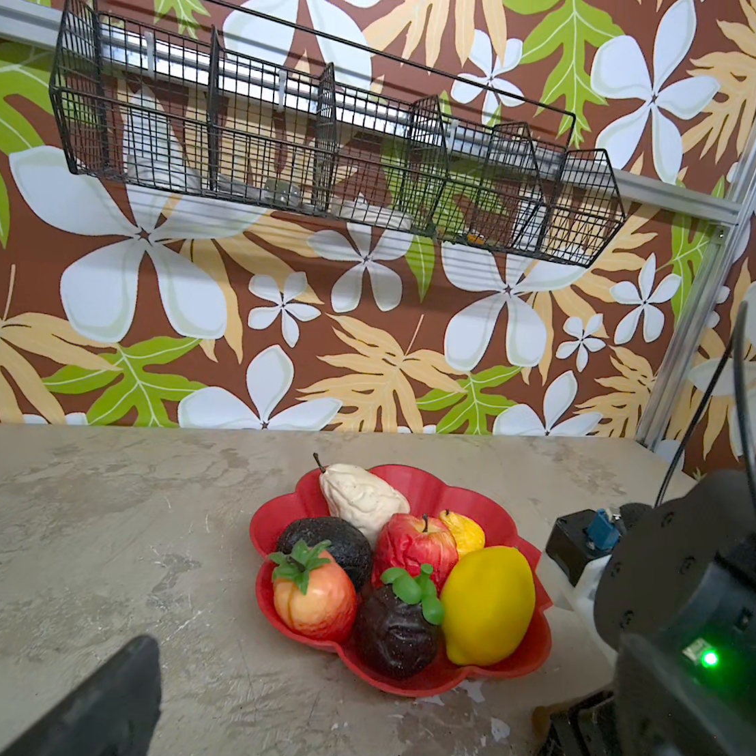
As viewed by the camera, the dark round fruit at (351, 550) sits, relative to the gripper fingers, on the left.
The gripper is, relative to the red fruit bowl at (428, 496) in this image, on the left.
